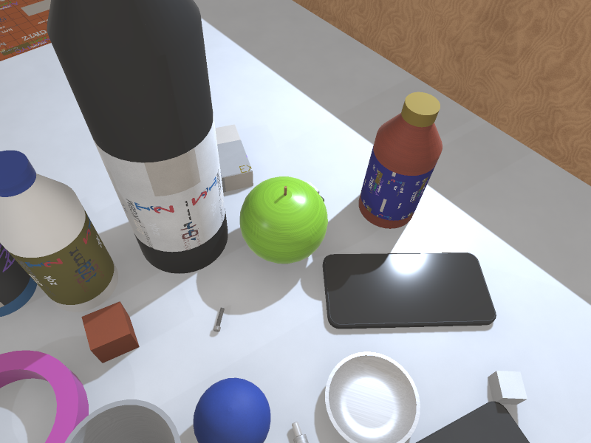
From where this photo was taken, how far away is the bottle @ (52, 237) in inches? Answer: About 12.4 inches
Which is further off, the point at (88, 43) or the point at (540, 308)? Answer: The point at (540, 308)
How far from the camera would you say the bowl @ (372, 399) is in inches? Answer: About 14.3 inches
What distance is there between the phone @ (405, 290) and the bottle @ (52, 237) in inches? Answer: About 11.9 inches
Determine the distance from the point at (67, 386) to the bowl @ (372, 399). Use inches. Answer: About 9.4 inches
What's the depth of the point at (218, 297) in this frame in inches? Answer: About 16.3 inches
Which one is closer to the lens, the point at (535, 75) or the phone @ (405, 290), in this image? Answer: The phone @ (405, 290)
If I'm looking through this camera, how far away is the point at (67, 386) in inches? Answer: About 13.3 inches
